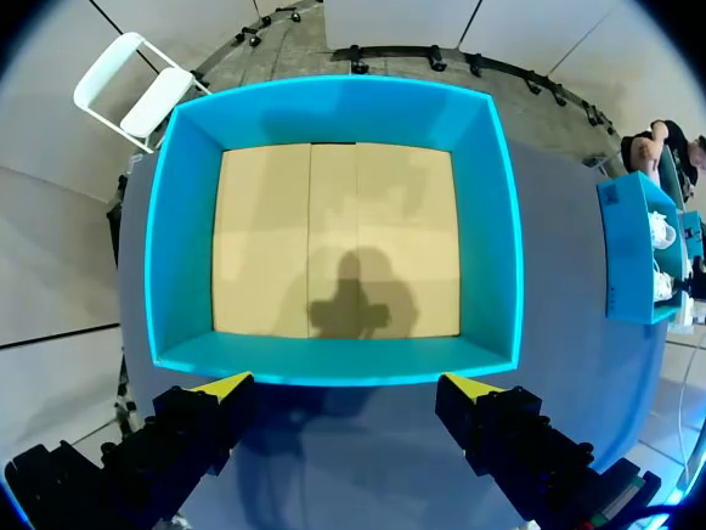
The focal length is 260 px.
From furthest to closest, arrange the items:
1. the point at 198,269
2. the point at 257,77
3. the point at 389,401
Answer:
1. the point at 257,77
2. the point at 389,401
3. the point at 198,269

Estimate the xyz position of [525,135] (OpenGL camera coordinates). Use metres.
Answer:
(1.081, 0.831, -1.198)

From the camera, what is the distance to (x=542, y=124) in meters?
1.215

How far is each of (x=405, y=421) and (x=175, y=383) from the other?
1.262 feet

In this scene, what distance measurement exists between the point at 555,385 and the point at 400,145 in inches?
20.49

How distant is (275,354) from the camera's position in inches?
10.06

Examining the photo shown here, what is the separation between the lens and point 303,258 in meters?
0.338

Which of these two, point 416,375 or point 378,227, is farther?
point 378,227

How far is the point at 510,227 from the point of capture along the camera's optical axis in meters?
0.216

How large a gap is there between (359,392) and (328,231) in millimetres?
229

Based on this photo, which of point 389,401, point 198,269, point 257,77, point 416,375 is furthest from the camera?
point 257,77

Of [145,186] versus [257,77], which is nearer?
[145,186]

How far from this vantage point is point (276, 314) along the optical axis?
1.091ft

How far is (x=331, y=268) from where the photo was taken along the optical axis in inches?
13.33

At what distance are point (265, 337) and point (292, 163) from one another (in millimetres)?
247

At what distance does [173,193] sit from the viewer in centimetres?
23.5

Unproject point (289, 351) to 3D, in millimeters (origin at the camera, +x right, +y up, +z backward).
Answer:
(-70, -95, -267)

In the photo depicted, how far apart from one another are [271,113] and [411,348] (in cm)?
33.1

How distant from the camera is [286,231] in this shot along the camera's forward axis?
339mm

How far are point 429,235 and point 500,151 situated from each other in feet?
0.512

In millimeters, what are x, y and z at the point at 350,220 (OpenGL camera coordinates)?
(-3, 60, -343)

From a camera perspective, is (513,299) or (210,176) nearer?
(513,299)

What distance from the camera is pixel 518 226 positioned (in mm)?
211
